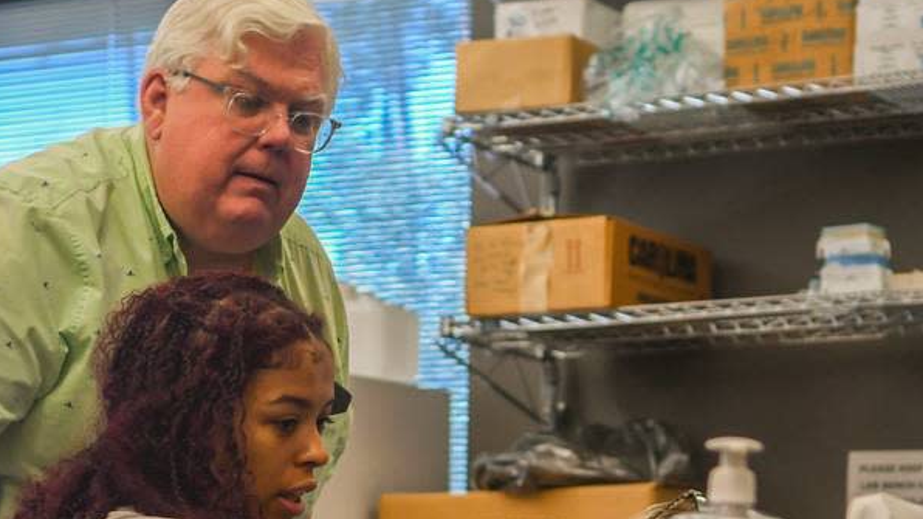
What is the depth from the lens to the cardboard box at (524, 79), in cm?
449.6
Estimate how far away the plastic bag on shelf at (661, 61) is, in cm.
440.6
